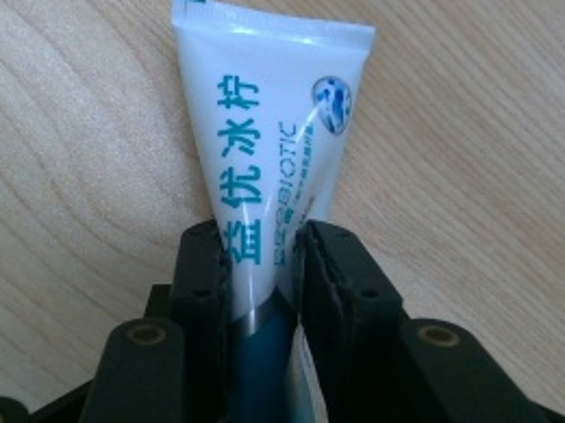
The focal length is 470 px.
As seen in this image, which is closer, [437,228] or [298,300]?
[298,300]

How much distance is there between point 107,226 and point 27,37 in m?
0.049

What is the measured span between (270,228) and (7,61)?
76 mm

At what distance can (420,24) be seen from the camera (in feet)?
0.444

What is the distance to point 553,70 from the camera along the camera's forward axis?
0.145m

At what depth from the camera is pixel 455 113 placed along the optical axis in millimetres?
136

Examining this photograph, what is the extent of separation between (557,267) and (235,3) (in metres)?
0.113

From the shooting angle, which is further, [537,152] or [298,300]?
[537,152]

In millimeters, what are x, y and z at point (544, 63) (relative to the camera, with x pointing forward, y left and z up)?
(144, -73, 42)

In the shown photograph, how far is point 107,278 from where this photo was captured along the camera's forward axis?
0.353ft

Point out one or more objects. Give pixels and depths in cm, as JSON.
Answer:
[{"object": "white toothpaste tube", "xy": [266, 142], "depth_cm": 8.6}]

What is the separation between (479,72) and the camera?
0.139 meters

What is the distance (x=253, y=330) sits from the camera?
85mm

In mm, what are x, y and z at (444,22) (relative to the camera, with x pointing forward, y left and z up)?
(137, -44, 52)

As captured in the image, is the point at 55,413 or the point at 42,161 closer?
the point at 55,413

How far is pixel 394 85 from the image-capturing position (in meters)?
0.132

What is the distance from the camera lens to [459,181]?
134 mm

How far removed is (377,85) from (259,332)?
0.077m
